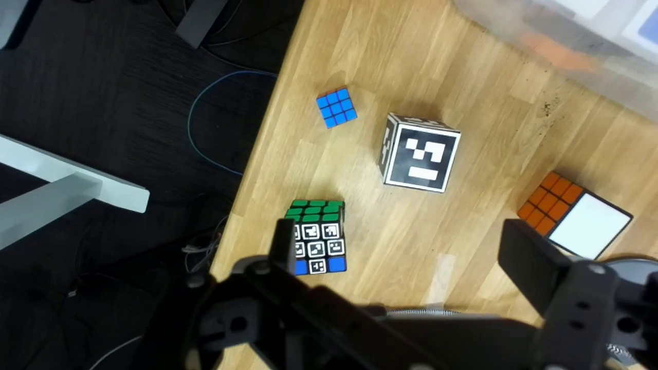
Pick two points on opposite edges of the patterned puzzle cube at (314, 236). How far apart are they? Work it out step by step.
Real span ≈ 7.4 cm
Opposite edges: (314, 200), (316, 273)
Span in the image = √((316 − 314)² + (273 − 200)²) = 73 px
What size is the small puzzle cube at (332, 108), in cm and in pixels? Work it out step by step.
Real span ≈ 2.9 cm
Opposite edges: (321, 113), (352, 101)
Span in the image = √((352 − 321)² + (113 − 101)²) = 33 px
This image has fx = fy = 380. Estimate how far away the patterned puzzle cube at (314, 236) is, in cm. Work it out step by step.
Distance = focal length × real span ÷ span in the image = 380 × 7.4 ÷ 73 = 38.5 cm
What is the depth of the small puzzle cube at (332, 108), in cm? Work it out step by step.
Distance = focal length × real span ÷ span in the image = 380 × 2.9 ÷ 33 = 33.4 cm
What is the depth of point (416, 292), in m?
0.43
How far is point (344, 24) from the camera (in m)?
0.34
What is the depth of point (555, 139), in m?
0.37
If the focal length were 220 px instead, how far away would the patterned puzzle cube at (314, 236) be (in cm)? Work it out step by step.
Distance = focal length × real span ÷ span in the image = 220 × 7.4 ÷ 73 = 22.3 cm
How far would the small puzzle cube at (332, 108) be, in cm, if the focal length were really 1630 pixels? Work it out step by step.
Distance = focal length × real span ÷ span in the image = 1630 × 2.9 ÷ 33 = 143.2 cm
